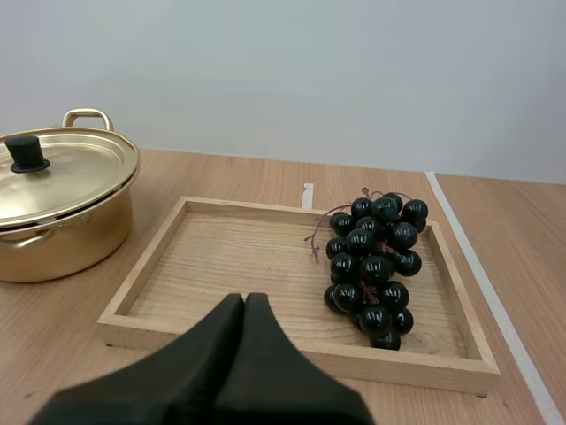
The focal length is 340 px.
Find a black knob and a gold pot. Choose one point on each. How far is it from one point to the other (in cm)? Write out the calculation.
Black knob: pixel (24, 148), depth ≈ 27.0 cm
Gold pot: pixel (65, 181), depth ≈ 27.6 cm
Gap in the image plane ≈ 3.9 cm
Depth gap = 27.6 - 27.0 = 0.6 cm
Total distance = sqrt(gap in the image plane^2 + depth gap^2) = sqrt(3.9^2 + 0.6^2) = 3.9 cm
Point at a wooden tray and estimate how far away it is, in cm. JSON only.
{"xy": [215, 248], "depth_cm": 31.4}
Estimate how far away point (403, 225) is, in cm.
26.1
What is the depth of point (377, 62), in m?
0.395
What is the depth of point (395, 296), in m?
0.227
